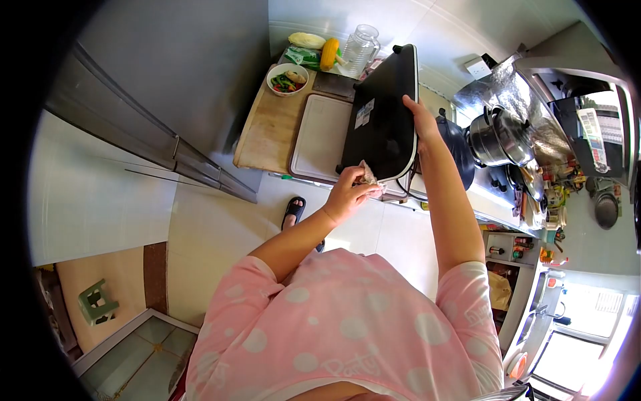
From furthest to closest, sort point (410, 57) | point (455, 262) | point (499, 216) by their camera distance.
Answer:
point (499, 216) > point (410, 57) > point (455, 262)

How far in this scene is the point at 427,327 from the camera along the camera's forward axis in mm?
218

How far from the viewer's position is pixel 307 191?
4.446 ft

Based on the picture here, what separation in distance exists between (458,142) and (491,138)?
0.189 m

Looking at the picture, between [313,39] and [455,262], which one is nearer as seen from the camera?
[455,262]

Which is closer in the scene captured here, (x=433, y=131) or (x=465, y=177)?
(x=433, y=131)

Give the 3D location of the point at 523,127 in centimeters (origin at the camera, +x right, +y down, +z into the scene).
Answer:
(73.0, -31.5, 51.4)

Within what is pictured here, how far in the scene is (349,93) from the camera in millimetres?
671

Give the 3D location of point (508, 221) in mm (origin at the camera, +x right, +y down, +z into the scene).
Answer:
(996, 85, 900)

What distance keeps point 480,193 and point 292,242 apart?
3.195 ft

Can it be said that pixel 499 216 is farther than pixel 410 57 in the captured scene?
Yes

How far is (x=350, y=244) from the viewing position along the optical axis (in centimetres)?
162.7

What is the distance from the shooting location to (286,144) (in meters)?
0.608

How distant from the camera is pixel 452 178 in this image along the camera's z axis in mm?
316

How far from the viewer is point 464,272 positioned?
281 millimetres

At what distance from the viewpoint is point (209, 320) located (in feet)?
0.709

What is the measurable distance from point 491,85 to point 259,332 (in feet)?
3.682

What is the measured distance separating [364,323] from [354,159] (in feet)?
1.262

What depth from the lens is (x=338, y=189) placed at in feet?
1.465

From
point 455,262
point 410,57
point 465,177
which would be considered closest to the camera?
point 455,262

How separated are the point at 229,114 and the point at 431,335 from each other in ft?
2.607

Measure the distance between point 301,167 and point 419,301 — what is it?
475 millimetres

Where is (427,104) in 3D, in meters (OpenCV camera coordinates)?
(0.401, -0.465, 0.786)
